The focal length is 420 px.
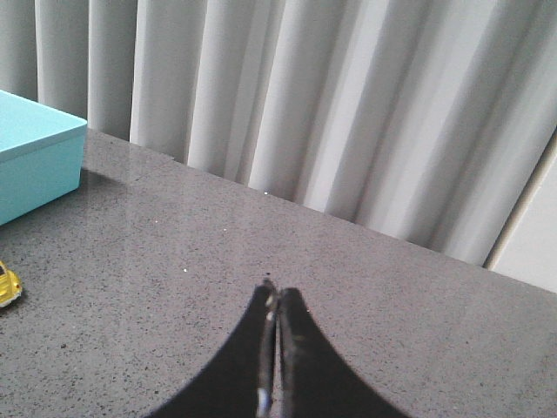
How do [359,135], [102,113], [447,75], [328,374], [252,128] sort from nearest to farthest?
1. [328,374]
2. [447,75]
3. [359,135]
4. [252,128]
5. [102,113]

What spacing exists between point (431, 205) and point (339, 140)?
17.9cm

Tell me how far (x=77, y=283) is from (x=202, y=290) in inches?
5.22

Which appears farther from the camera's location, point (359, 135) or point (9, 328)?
point (359, 135)

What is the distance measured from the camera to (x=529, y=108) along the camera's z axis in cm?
58.4

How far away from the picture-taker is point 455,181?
666 mm

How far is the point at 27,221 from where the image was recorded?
21.16 inches

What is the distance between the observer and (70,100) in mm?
801

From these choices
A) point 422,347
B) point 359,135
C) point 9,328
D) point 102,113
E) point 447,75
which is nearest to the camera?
point 9,328

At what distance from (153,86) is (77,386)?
49.8 centimetres

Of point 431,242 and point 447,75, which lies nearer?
point 447,75

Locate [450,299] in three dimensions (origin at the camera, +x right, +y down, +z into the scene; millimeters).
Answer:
(228, 134, 581)

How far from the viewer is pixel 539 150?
1.944 ft

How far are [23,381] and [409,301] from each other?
43.0cm

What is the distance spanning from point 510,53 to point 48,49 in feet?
2.413

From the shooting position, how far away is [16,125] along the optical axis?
613 mm

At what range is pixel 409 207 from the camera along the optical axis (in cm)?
67.7

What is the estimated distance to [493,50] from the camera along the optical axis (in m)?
0.567

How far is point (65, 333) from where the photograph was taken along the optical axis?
40.4cm

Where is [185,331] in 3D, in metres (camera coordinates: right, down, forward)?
(-0.098, 0.134, 0.437)

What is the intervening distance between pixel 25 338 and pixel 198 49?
490mm

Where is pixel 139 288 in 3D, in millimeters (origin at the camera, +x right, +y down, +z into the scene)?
(-158, 99, 476)

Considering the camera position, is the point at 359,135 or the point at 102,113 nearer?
the point at 359,135
